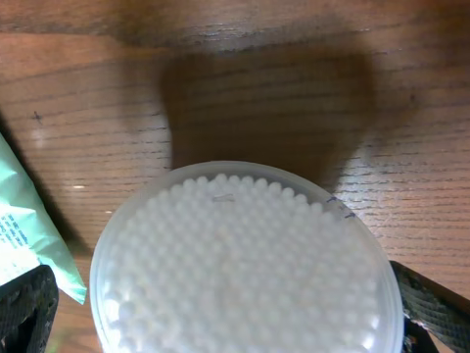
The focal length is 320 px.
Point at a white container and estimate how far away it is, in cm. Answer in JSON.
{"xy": [237, 270], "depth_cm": 8.2}
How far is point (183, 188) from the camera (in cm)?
9.9
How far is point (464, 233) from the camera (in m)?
0.12
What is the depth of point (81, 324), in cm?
24.2
